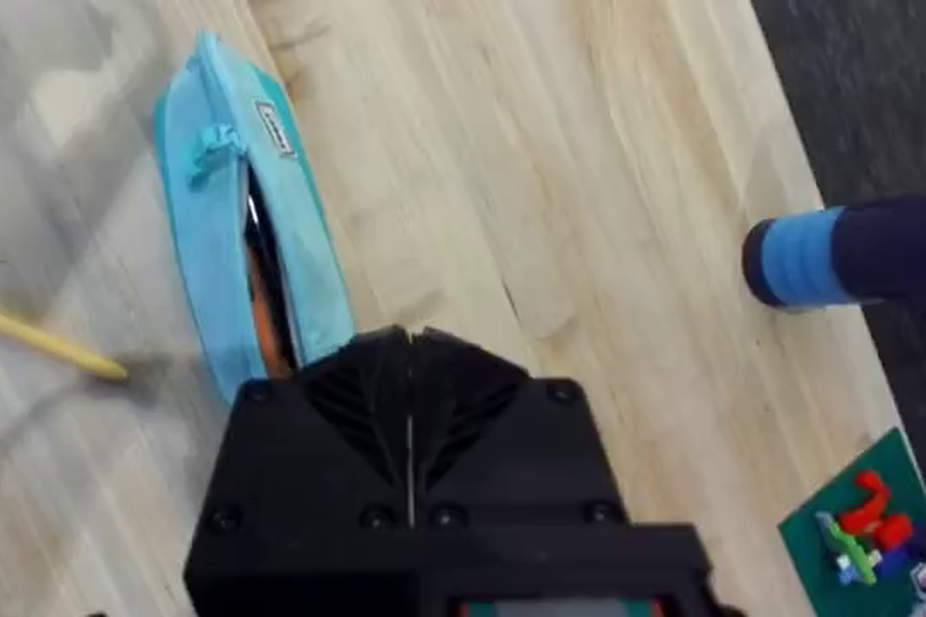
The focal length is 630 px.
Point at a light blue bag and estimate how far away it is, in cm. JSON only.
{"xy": [223, 122], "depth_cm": 30.4}
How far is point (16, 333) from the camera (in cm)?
33.6
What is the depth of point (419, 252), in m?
0.421
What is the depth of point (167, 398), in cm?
36.6
